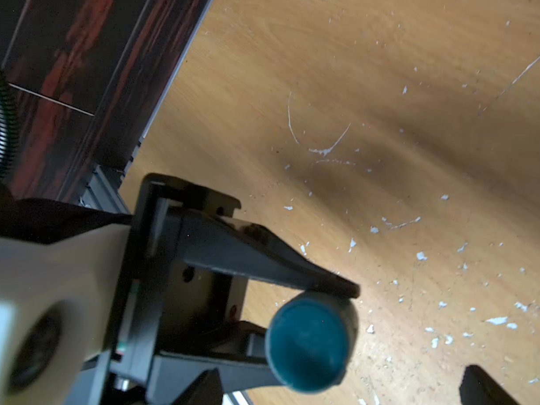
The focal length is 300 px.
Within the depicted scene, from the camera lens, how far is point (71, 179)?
62.5 cm

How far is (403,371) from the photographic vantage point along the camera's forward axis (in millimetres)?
232

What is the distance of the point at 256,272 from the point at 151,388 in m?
0.062

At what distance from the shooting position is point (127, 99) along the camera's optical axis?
1.961ft

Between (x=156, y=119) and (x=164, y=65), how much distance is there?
0.119 metres

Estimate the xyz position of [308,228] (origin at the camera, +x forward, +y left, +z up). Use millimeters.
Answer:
(316, -44, -26)

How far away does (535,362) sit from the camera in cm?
17.4

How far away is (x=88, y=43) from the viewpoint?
53.3 cm

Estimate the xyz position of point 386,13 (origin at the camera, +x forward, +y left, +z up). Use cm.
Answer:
(29.8, -12.3, 18.4)

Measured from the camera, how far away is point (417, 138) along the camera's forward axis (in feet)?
0.839

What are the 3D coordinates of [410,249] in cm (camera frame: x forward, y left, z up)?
(24.4, -12.6, -3.9)

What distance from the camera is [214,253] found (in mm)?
133

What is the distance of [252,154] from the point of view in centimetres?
38.8

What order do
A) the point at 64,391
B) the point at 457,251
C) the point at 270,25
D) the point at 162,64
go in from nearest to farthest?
the point at 64,391
the point at 457,251
the point at 270,25
the point at 162,64

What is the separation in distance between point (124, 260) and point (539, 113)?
290 mm

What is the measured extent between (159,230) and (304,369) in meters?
0.082

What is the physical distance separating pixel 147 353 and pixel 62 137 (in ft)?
1.823

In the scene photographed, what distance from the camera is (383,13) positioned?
30.1cm

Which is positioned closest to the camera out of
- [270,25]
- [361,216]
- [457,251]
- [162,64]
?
[457,251]

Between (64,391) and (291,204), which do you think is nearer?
(64,391)

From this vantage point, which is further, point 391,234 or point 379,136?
point 379,136

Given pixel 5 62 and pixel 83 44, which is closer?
pixel 5 62

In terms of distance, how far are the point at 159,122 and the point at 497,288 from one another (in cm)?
51.2
